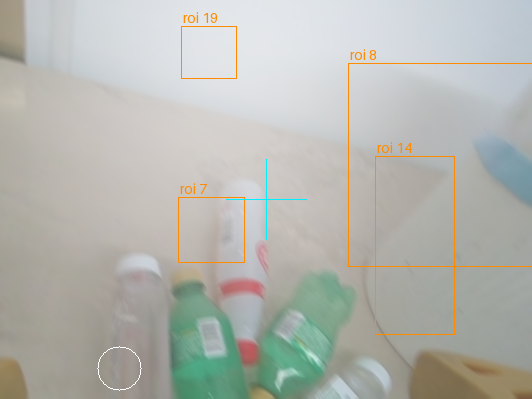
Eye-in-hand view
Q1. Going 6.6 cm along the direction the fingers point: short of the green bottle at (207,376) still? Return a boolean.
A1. true

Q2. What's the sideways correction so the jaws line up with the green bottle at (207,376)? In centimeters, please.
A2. left 0.5

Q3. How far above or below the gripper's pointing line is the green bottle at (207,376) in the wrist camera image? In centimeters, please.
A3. down 16.2

